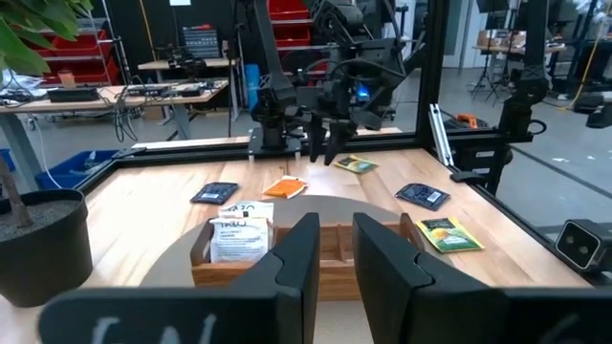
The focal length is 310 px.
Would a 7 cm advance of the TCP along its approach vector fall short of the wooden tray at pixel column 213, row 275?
Yes.
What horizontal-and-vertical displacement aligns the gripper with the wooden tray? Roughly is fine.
Left by 11 cm and down by 15 cm.
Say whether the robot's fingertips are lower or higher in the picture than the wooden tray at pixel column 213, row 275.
Higher.
